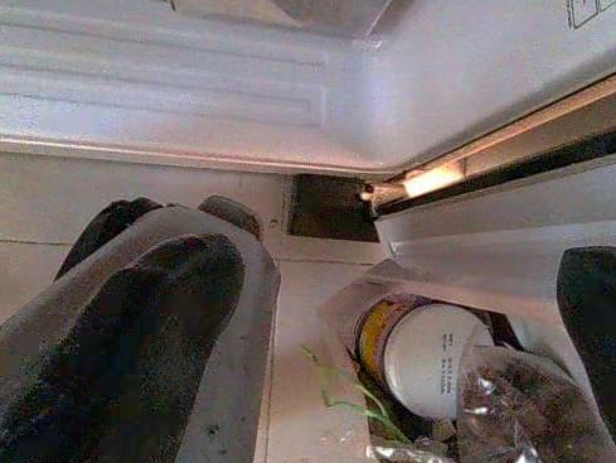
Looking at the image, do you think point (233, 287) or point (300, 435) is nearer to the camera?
point (233, 287)

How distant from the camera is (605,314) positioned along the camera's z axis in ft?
0.28

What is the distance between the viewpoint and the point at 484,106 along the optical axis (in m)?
0.31

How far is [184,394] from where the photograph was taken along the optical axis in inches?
3.36

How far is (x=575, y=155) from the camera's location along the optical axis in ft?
0.66

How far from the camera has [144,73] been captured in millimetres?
475

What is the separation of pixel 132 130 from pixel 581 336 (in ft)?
1.42

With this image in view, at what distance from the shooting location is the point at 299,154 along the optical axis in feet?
1.58

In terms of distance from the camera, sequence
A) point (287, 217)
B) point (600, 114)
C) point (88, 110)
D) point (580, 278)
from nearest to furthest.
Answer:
point (580, 278) < point (600, 114) < point (88, 110) < point (287, 217)

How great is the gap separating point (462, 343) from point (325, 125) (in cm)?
24.8

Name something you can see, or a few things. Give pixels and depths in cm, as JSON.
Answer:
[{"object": "jar", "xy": [435, 360], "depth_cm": 36.1}]

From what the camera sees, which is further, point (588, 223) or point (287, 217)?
point (287, 217)

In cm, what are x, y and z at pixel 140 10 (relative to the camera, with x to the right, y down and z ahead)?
(-15.0, -19.8, 46.7)

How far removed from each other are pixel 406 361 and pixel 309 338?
0.856ft

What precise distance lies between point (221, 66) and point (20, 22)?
0.562 ft

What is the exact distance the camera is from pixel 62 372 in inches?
2.42

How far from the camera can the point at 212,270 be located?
0.304 feet

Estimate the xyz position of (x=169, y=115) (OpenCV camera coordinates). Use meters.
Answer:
(-0.126, -0.106, 0.476)
